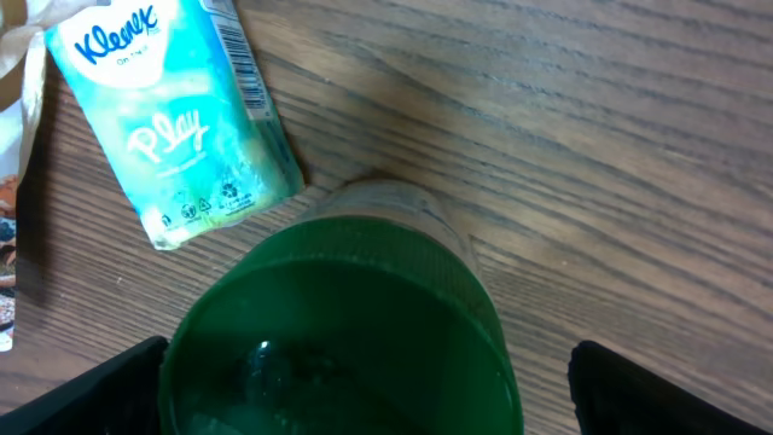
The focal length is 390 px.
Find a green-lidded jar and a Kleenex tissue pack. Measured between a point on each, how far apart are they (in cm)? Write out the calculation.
Green-lidded jar: pixel (339, 340), depth: about 6.5 cm
Kleenex tissue pack: pixel (153, 54), depth: about 11.2 cm
Gap across the image: about 9.0 cm
Depth gap = 11.2 - 6.5 = 4.7 cm
Straight-line distance = sqrt(gap across the image^2 + depth gap^2) = sqrt(9.0^2 + 4.7^2) = 10.2 cm
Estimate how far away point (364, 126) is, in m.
0.14
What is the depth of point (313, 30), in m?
0.13
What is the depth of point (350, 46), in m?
0.13
